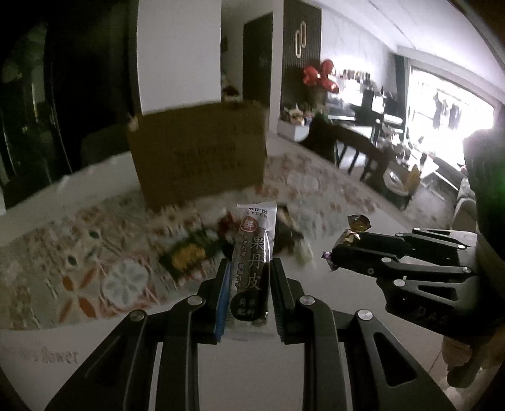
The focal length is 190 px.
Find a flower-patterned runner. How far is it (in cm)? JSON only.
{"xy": [94, 278], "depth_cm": 19.8}
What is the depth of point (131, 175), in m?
0.42
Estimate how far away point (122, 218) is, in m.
0.30
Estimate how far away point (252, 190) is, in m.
0.36
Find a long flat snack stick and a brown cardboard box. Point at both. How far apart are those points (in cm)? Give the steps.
Long flat snack stick: pixel (254, 253), depth ≈ 11.9 cm
Brown cardboard box: pixel (199, 152), depth ≈ 28.5 cm
Offset in the image plane ≈ 14.7 cm
Depth offset = 28.5 − 11.9 = 16.6 cm
Distance = √(offset in the image plane² + depth offset²) = √(14.7² + 16.6²) = 22.2 cm
